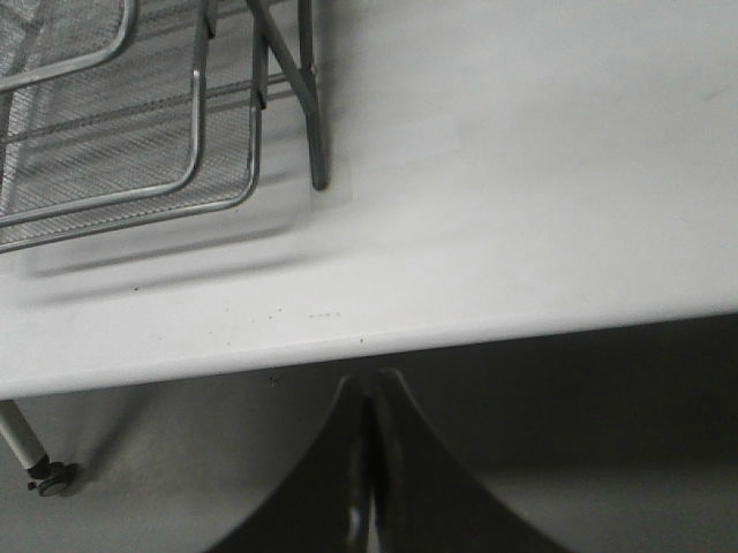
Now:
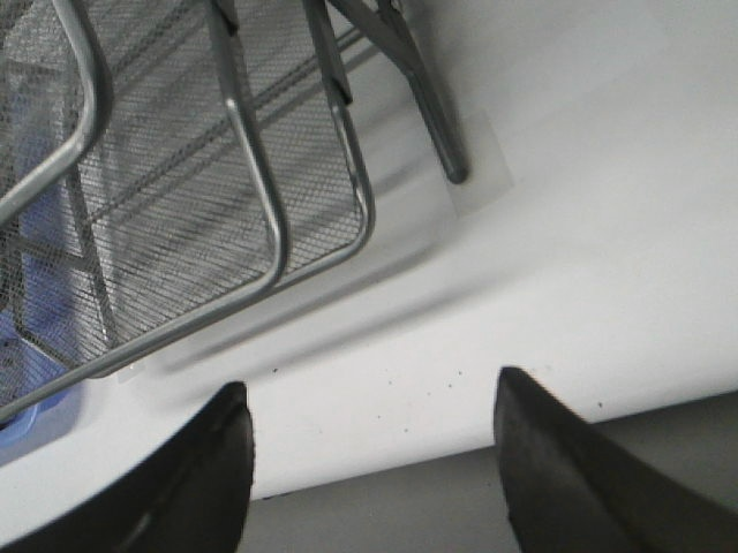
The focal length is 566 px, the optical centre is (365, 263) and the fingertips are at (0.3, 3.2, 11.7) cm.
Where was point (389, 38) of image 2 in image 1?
[302, 87]
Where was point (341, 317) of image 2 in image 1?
[205, 259]
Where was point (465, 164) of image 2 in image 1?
[326, 179]
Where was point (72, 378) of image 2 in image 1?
out of view
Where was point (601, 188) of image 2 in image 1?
[402, 215]
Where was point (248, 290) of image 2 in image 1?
[151, 190]
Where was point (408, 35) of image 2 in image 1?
[315, 91]
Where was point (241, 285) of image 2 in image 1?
[145, 186]
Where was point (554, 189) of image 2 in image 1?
[375, 209]
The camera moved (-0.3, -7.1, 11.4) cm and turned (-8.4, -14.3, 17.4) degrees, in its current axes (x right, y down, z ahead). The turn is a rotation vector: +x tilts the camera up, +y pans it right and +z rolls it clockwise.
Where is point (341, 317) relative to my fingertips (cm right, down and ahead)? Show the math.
In image 1: (205, 259)
Lens distortion: small
Without the rotation = (205, 259) rotated by (8.4, 14.3, -17.4) degrees = (341, 204)
Parallax in y = 204 - 317 = -113 px
Pixels from centre = 204 - 263 = -59 px
Depth = (focal length × move down - pixels from centre × move ahead) / parallax = (566 × (-7.1) - (-59) × 11.4) / (-113) = (-4018.6 - (-672.6)) / (-113) = -3346 / (-113) = 29.6 cm
Right of the camera = (x - centre x) × depth / focal length = (341 - 365) × 29.6 / 566 = -1.3 cm
Down from the camera = (y - centre y) × depth / focal length = (317 - 263) × 29.6 / 566 = 2.8 cm
Offset = (right, down, depth) - fingertips = (-1.3, 2.8, 29.6) - (0.3, 3.2, 11.7) = (-1.6, -0.4, 17.9) cm
Between the fingers? no
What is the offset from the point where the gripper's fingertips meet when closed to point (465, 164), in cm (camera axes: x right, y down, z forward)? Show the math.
In image 1: (326, 179)
Lens distortion: small
Without the rotation = (326, 179) rotated by (8.4, 14.3, -17.4) degrees = (430, 86)
Parallax in y = 86 - 164 = -78 px
Pixels from centre = 86 - 263 = -177 px
Depth = (focal length × move down - pixels from centre × move ahead) / parallax = (566 × (-7.1) - (-177) × 11.4) / (-78) = (-4018.6 - (-2017.8)) / (-78) = -2000.8 / (-78) = 25.7 cm
Right of the camera = (x - centre x) × depth / focal length = (465 - 365) × 25.7 / 566 = 4.5 cm
Down from the camera = (y - centre y) × depth / focal length = (164 - 263) × 25.7 / 566 = -4.5 cm
Offset = (right, down, depth) - fingertips = (4.5, -4.5, 25.7) - (0.3, 3.2, 11.7) = (4.2, -7.7, 14.0) cm
Between the fingers? no
